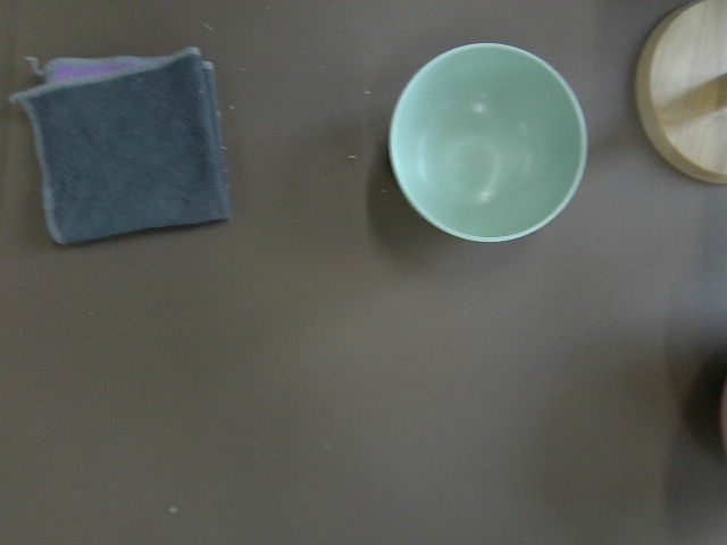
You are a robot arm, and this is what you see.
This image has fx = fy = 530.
- From where this photo was taken, how far away is the spot at pixel (545, 72) in millimeters? A rough figure will do.
- 360 millimetres
- From where this photo was taken, how far away is the grey cloth in millimeters? A rough figure will do. Not visible? Then just say "can't see it".
- 375 millimetres
- Point to a mint-green bowl. Not visible? Then just say "can't see it".
- (454, 203)
